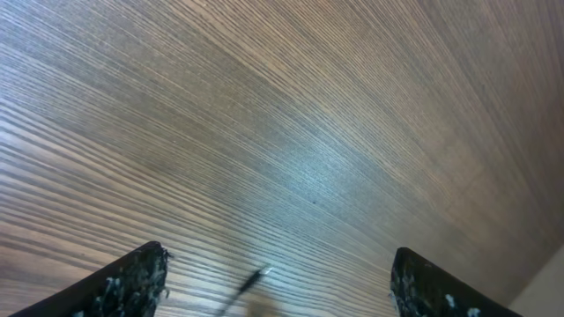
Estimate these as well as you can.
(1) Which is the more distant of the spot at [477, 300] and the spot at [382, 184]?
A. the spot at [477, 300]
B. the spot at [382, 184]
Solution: B
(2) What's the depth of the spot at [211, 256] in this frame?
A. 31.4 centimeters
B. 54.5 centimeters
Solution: A
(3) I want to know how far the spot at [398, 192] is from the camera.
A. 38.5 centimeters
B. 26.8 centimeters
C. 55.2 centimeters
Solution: A
